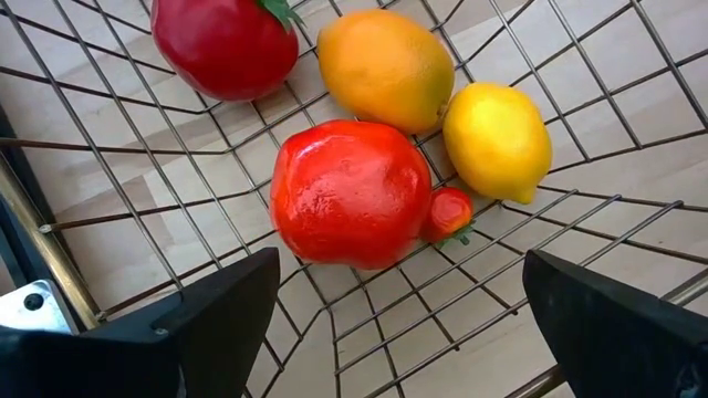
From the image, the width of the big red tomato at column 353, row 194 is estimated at 7.7 centimetres.
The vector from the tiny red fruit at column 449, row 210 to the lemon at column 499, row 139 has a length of 4.6 centimetres.
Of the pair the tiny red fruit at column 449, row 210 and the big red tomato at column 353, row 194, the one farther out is the tiny red fruit.
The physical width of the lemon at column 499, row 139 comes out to 5.5 centimetres.
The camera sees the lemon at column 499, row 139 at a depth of 17.6 centimetres.
